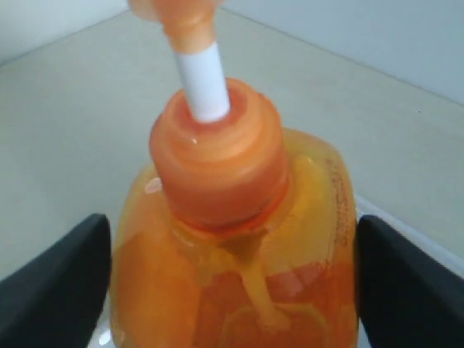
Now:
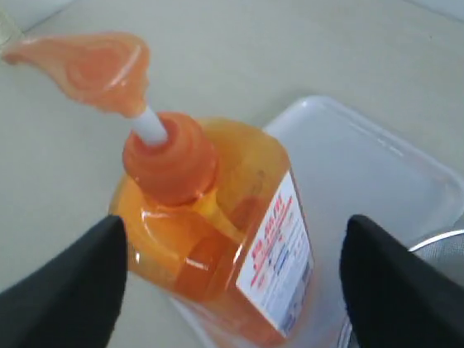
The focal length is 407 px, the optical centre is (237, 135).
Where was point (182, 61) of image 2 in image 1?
[144, 123]
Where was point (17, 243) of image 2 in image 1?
out of view
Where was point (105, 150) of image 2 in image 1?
[36, 224]
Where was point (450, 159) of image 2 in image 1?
[463, 251]
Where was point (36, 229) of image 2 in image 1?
out of view
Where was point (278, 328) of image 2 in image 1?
out of view
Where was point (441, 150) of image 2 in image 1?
[451, 238]
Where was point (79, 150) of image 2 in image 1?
[1, 223]
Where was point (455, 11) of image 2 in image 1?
[440, 90]
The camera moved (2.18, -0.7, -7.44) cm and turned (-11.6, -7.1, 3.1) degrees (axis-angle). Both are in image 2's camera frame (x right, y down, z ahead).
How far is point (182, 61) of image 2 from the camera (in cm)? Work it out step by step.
Match in image 1: (144, 123)
Lens distortion: small
Without the rotation = (144, 123) rotated by (11.6, 7.1, -3.1) degrees = (192, 44)
Parallax in y = 44 - 61 = -17 px
Pixels from centre = 44 - 135 = -91 px
Depth = (focal length · move down - pixels from centre · move ahead) / parallax = (407 · (-0.7) - (-91) · (-7.44)) / (-17) = (-284.9 - 677.04) / (-17) = -961.94 / (-17) = 56.6 cm
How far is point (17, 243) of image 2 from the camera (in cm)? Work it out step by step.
Match in image 1: out of view, so can't triangulate
Estimated depth ≈ 42.7 cm
